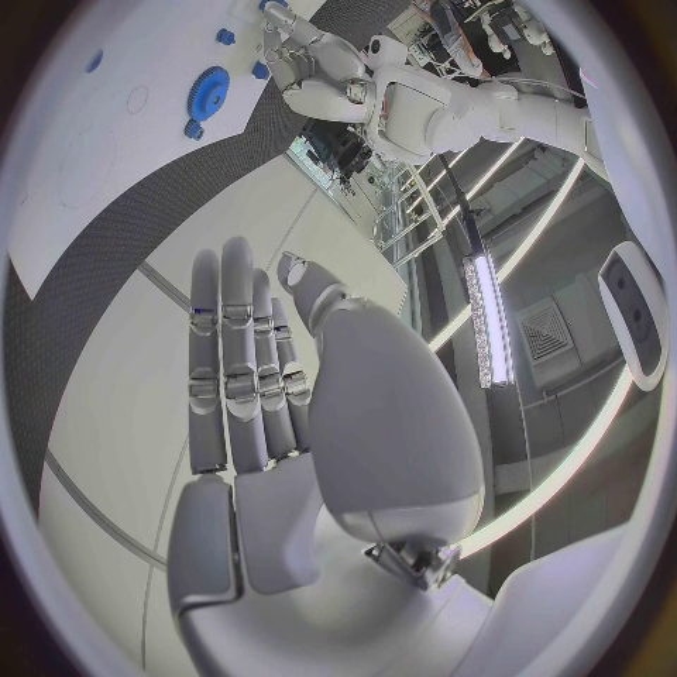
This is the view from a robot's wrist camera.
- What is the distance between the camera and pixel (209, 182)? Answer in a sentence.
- Seen from the camera, pixel (209, 182) lies at a depth of 30.9 centimetres.
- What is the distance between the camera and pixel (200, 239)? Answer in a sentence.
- Seen from the camera, pixel (200, 239) lies at a depth of 98.7 centimetres.
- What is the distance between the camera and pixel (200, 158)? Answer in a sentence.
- Seen from the camera, pixel (200, 158) lies at a depth of 22.7 centimetres.
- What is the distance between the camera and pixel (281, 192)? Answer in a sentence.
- Seen from the camera, pixel (281, 192) lies at a depth of 120.8 centimetres.
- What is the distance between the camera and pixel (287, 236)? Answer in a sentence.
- Seen from the camera, pixel (287, 236) lies at a depth of 127.3 centimetres.
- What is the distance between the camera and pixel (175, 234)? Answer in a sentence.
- Seen from the camera, pixel (175, 234) lies at a depth of 89.0 centimetres.
